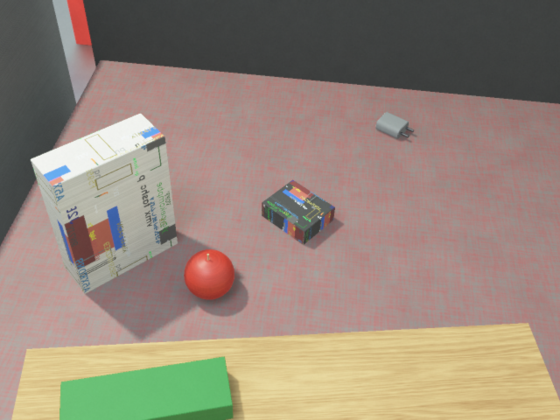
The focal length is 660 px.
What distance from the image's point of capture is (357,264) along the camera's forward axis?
0.93 m

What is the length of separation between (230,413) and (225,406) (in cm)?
1.9

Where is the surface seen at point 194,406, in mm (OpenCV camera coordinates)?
(-95, 220, 737)

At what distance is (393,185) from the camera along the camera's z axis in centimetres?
104.9

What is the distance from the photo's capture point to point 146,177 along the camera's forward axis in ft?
2.71

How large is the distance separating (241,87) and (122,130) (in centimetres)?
44.6

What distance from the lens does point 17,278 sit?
0.90m

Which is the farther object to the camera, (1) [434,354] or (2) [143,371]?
(1) [434,354]

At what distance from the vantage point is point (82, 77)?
2.34m

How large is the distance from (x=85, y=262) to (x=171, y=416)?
0.24 meters

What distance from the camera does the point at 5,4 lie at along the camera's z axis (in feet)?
3.40

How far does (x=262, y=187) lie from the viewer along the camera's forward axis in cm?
103.4

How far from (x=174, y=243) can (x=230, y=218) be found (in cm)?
9.5

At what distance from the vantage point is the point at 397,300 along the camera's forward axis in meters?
0.89

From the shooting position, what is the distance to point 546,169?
3.570 feet

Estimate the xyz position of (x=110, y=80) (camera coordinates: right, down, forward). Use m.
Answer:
(-0.312, -0.238, 1.217)

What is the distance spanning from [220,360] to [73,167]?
28.3 centimetres

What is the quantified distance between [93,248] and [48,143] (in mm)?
492

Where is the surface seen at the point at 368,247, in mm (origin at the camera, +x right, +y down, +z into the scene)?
(130, 54, 955)
